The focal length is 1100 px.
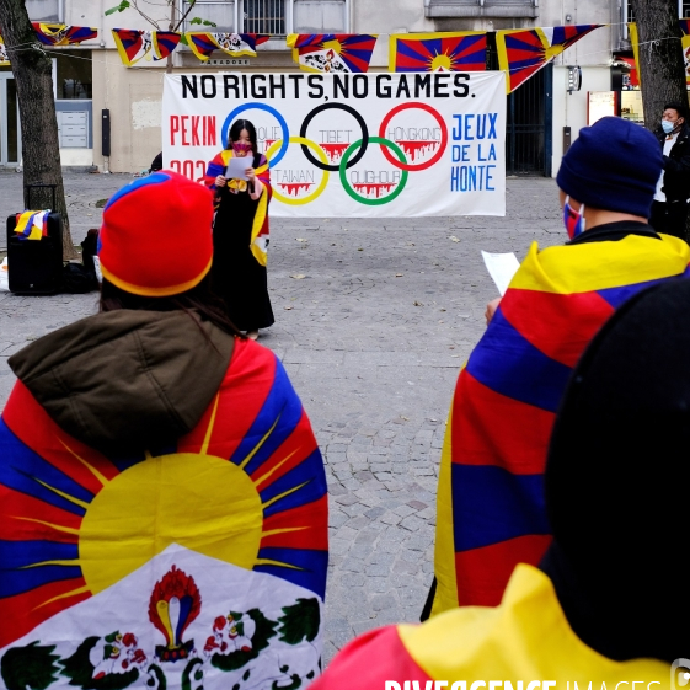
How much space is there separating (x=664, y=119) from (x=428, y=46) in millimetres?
5232

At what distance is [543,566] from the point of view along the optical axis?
3.55ft

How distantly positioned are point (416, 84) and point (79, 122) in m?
19.5

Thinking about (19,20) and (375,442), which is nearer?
(375,442)

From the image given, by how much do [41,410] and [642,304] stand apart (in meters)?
1.62

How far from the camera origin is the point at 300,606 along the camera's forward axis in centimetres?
249

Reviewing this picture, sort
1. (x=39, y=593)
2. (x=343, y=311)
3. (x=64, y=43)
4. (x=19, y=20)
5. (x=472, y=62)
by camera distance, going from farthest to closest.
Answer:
1. (x=64, y=43)
2. (x=472, y=62)
3. (x=19, y=20)
4. (x=343, y=311)
5. (x=39, y=593)

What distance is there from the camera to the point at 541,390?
2.61m

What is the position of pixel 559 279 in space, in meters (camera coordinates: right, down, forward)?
(0.50, -0.15, 2.58)

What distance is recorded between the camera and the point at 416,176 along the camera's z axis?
39.4 ft

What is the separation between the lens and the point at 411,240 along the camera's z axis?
14599mm

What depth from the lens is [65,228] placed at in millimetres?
12417

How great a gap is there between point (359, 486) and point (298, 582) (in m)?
2.90

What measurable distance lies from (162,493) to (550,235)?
13712 mm

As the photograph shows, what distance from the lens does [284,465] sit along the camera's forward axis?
248 cm

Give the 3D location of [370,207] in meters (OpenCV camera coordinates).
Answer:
(0.28, -1.51, 12.10)

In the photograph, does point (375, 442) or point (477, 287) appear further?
point (477, 287)

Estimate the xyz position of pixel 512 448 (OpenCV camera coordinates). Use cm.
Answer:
(40, 25, 265)

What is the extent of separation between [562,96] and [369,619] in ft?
87.7

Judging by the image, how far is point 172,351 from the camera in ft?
7.65

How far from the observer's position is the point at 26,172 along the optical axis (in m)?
12.1

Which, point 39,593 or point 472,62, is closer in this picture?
point 39,593

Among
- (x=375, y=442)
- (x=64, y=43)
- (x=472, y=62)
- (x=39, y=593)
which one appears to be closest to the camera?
(x=39, y=593)
